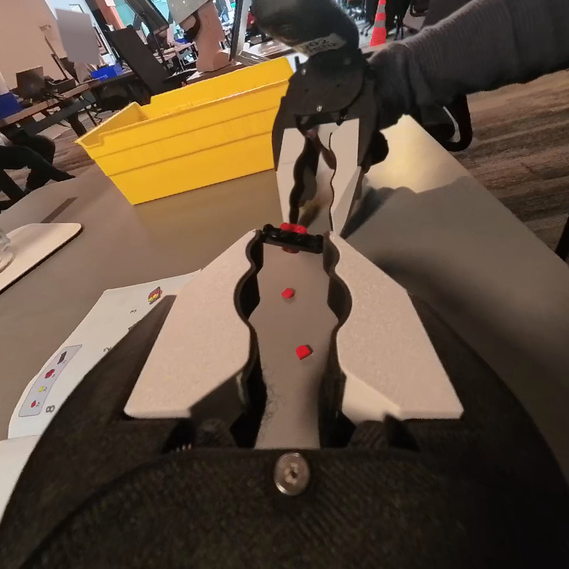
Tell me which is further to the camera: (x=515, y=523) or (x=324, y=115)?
(x=324, y=115)

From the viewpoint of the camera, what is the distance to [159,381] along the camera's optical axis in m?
0.072

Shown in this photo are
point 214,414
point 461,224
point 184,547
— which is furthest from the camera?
point 461,224

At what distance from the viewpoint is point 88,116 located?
4220 mm

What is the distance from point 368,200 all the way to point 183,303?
0.842 feet

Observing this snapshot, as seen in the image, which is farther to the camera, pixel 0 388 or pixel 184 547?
pixel 0 388

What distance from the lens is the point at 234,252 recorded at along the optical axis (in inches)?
4.54

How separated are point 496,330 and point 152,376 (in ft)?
0.599

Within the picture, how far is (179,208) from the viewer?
1.329 ft

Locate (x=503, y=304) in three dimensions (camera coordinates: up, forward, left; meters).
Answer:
(-0.011, 0.183, -0.135)

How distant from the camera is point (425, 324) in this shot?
84mm

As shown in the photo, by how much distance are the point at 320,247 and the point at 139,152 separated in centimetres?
35.9

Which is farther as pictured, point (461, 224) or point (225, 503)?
point (461, 224)

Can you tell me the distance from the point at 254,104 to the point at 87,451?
382 millimetres

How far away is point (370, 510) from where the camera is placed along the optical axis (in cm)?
4.8

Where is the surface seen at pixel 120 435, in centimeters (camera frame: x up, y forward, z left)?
(-2.9, 6.2, 3.1)

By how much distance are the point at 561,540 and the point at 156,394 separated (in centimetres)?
7.4

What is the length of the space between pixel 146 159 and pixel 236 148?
0.119m

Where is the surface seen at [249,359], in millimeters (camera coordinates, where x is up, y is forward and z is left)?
(-18, 76, 8)

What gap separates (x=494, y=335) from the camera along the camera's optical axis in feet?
0.564

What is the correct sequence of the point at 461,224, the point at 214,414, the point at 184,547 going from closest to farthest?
the point at 184,547 < the point at 214,414 < the point at 461,224

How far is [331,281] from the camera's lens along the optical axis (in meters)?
0.107

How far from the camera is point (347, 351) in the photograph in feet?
0.253
